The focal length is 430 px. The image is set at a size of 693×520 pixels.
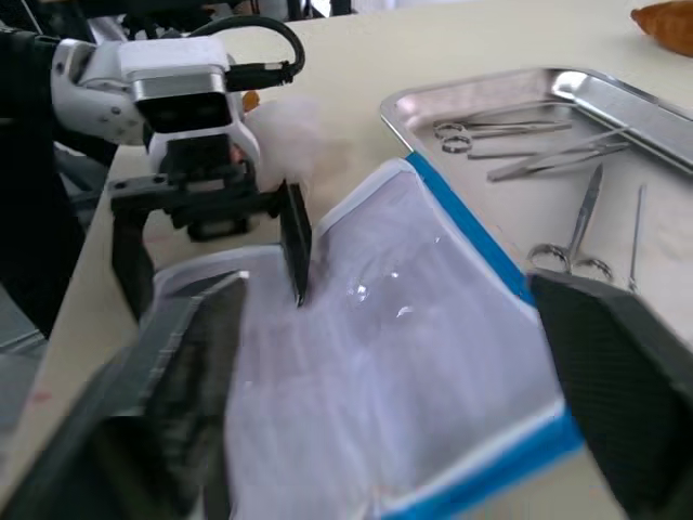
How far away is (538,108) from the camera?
391mm

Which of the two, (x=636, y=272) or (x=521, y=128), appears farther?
(x=521, y=128)

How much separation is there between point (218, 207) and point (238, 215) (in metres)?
0.014

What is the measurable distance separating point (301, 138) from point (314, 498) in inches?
9.54

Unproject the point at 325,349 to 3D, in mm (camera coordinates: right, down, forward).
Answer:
(-10, 43, 201)

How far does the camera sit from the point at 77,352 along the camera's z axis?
218 mm

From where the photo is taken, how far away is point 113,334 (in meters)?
0.225

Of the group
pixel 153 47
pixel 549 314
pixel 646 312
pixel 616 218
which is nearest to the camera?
pixel 646 312

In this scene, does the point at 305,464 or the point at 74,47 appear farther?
the point at 74,47

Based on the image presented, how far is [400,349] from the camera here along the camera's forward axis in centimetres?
19.4

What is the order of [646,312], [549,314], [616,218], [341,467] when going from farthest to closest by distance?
[616,218] > [341,467] > [549,314] > [646,312]

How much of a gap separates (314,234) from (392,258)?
54mm

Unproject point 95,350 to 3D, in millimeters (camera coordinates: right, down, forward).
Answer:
(-130, 48, 219)

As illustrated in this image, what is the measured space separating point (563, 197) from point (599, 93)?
0.501 feet

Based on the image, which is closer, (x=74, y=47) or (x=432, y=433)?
(x=432, y=433)

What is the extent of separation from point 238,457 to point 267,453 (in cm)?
1.2

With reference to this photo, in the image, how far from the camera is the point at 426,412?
171mm

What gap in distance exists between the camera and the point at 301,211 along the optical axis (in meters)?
0.243

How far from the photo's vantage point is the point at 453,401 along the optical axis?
171 millimetres

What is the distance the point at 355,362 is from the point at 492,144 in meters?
0.237

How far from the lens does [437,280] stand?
0.199 m

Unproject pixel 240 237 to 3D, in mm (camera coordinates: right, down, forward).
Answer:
(-69, -13, 276)

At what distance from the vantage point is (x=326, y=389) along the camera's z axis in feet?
0.608
